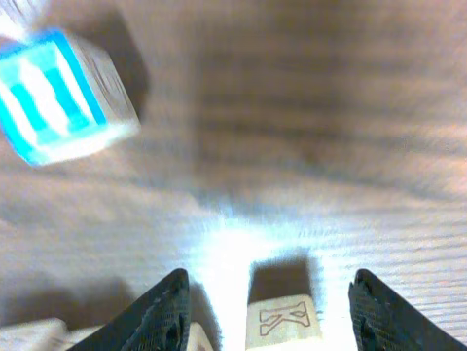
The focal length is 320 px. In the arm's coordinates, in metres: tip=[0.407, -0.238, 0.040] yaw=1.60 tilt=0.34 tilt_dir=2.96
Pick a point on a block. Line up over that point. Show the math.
Block: at (281, 320)
Going straight down, the gripper lands at: (258, 240)
Offset right in the picture ≈ 0.008 m
Offset up in the picture ≈ -0.028 m
Picture right, in the arm's axes = (cos(yaw), sin(yaw)) = (cos(1.60), sin(1.60)) = (-0.029, 1.000)
Picture up, in the arm's axes = (-sin(yaw), cos(yaw)) = (-1.000, -0.029)
Move = offset right × picture right + offset up × picture up = 0.008 × (-0.029, 1.000) + (-0.028) × (-1.000, -0.029) = (0.028, 0.009) m
New position = tip + move = (0.407, -0.238) + (0.028, 0.009) = (0.435, -0.229) m
Length of the move = √(0.028² + 0.009²) = 0.029 m
Lined up before moving (within 0.02 m)? 0.029 ≥ 0.02, so no
